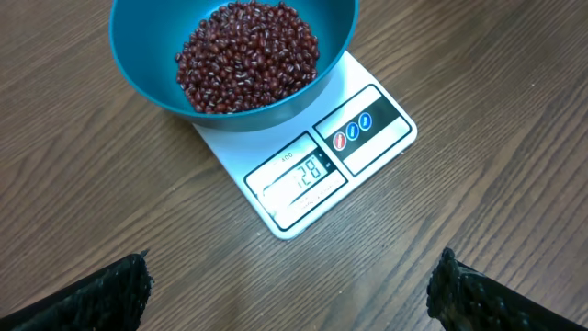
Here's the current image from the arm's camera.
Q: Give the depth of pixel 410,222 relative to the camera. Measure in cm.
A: 24.7
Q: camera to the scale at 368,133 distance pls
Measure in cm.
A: 25.4
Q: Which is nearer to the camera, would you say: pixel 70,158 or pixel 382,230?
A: pixel 382,230
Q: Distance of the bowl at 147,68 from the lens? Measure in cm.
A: 21.8
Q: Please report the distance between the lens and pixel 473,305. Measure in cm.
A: 7.7
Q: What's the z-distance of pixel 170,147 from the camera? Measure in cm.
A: 28.1
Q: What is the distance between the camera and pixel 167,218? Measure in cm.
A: 26.0
